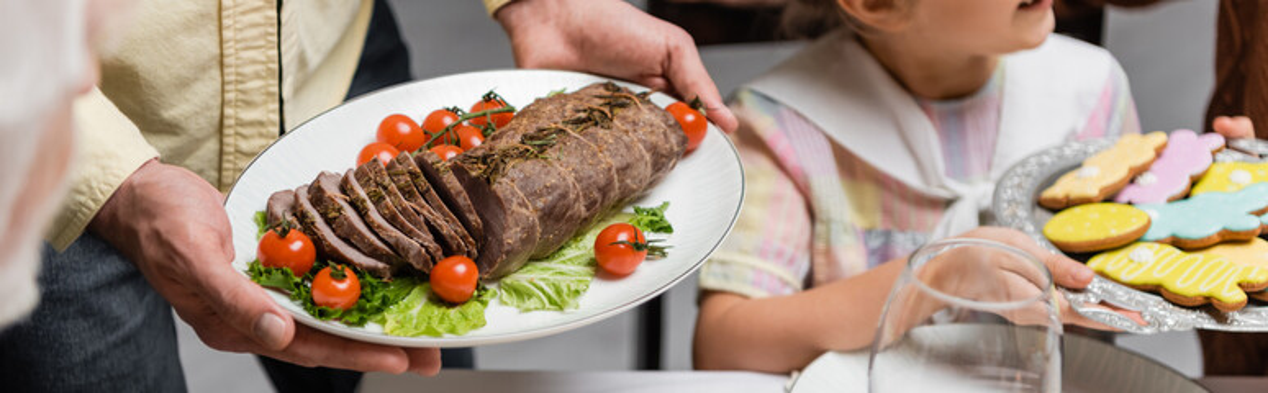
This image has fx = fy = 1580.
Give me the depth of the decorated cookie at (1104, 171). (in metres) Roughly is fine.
1.17 metres

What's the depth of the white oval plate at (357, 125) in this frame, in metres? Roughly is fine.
1.14 metres

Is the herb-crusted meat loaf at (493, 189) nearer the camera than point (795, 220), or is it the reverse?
the herb-crusted meat loaf at (493, 189)

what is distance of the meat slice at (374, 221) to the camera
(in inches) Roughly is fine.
40 inches

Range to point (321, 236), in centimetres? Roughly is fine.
101 centimetres

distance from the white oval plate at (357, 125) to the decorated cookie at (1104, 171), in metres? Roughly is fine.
0.55 metres

